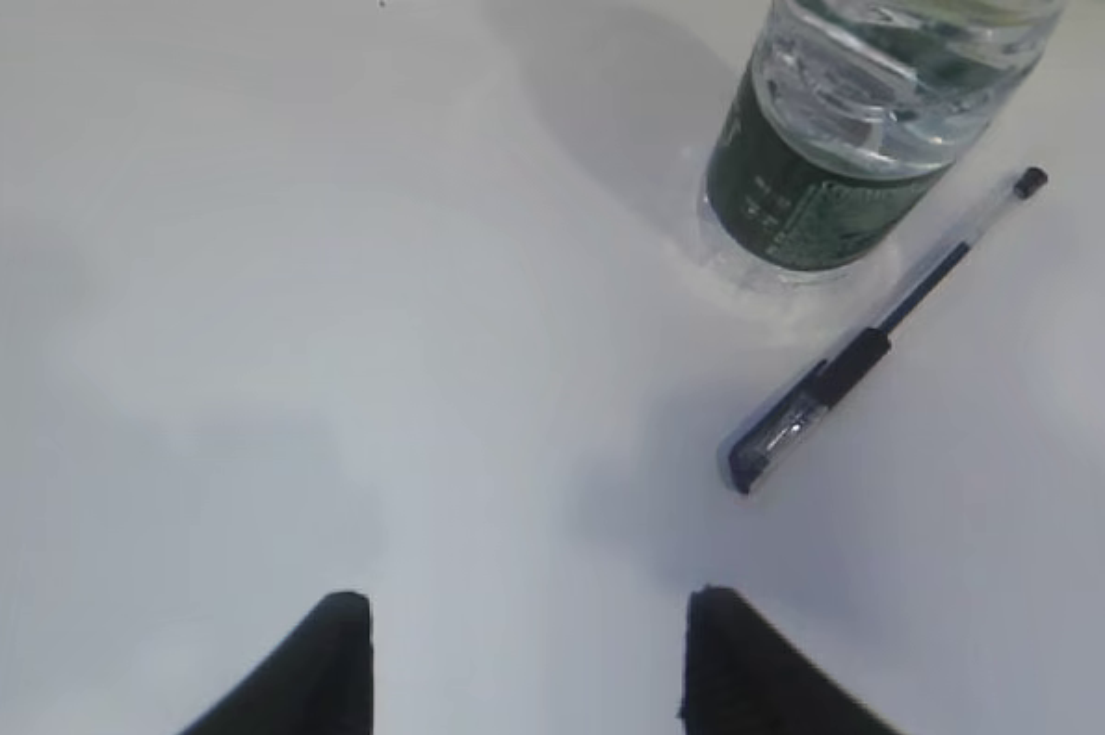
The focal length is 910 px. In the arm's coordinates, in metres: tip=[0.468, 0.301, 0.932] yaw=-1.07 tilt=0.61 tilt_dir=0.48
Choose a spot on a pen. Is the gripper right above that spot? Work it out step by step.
Pen: at (827, 385)
Going straight down, the gripper lands at: (511, 646)
Offset right in the image ≈ 0.100 m
Offset up in the image ≈ 0.082 m
Image right, in the arm's axes = (cos(yaw), sin(yaw)) = (cos(-1.07), sin(-1.07)) = (0.480, -0.877)
Image up, in the arm's axes = (-sin(yaw), cos(yaw)) = (0.877, 0.480)
Move = offset right × image right + offset up × image up = 0.100 × (0.480, -0.877) + 0.082 × (0.877, 0.480) = (0.120, -0.048) m
Target = tip + move = (0.468, 0.301) + (0.120, -0.048) = (0.588, 0.253) m
Length of the move = √(0.120² + (-0.048)²) = 0.129 m
Lined up (within 0.02 m)? 0.129 ≥ 0.02, so no
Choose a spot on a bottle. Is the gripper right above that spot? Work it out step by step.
Bottle: at (864, 93)
Going straight down, the gripper lands at: (511, 646)
Offset right in the image ≈ 0.077 m
Offset up in the image ≈ 0.124 m
Image right, in the arm's axes = (cos(yaw), sin(yaw)) = (cos(-1.07), sin(-1.07)) = (0.480, -0.877)
Image up, in the arm's axes = (-sin(yaw), cos(yaw)) = (0.877, 0.480)
Move = offset right × image right + offset up × image up = 0.077 × (0.480, -0.877) + 0.124 × (0.877, 0.480) = (0.146, -0.008) m
Target = tip + move = (0.468, 0.301) + (0.146, -0.008) = (0.614, 0.293) m
Length of the move = √(0.146² + (-0.008)²) = 0.146 m
Lined up (within 0.02 m)? 0.146 ≥ 0.02, so no
